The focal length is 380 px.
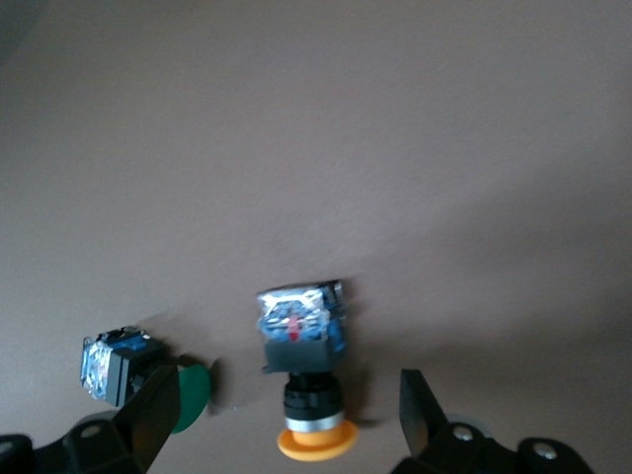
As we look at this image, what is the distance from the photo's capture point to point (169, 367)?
14.4 centimetres

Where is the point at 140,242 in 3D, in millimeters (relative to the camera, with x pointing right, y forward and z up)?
(-116, 247, -3)

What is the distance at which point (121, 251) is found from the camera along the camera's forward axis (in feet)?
0.83

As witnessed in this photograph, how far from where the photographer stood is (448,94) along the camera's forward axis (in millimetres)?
175

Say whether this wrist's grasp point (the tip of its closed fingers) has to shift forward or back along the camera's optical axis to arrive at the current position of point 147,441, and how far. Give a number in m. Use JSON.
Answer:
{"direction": "back", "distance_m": 0.042}

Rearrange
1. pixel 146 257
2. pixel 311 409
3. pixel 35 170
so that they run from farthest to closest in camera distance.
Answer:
1. pixel 35 170
2. pixel 146 257
3. pixel 311 409

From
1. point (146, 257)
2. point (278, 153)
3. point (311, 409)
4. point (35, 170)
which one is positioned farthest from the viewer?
point (35, 170)

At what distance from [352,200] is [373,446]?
0.13 meters

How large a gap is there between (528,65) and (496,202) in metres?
0.06

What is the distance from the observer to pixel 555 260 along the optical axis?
0.16m

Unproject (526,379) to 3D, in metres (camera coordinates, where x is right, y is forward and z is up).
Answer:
(0.093, 0.169, -0.063)

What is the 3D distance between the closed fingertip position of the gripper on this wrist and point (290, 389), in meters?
0.02

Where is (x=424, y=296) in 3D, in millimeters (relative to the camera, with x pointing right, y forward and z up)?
(51, 184, -28)

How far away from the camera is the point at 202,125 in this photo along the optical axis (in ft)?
0.74

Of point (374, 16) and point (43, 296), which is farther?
point (43, 296)

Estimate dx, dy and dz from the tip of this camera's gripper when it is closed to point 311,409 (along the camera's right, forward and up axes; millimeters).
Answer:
(8, 10, -18)

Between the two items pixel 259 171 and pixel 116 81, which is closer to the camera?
pixel 259 171

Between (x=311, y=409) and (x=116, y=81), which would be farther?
(x=116, y=81)

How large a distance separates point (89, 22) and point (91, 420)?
26.2cm

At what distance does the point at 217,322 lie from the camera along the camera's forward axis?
228 millimetres

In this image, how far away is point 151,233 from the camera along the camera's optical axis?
0.800 ft

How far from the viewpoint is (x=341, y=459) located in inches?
8.03

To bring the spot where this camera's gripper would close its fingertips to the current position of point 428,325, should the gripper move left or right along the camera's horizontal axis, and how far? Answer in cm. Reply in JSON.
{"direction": "right", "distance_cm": 6.4}

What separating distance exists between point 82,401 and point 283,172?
0.742 ft

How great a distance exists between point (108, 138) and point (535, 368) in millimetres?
282

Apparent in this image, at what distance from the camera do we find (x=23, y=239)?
290 mm

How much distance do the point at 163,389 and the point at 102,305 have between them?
160mm
